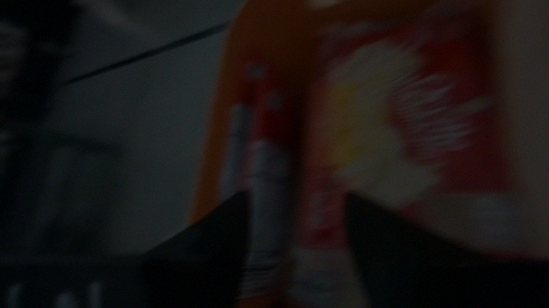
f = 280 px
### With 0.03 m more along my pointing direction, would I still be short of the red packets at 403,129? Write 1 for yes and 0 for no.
1

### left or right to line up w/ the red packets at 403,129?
right

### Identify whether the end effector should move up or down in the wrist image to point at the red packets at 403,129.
up

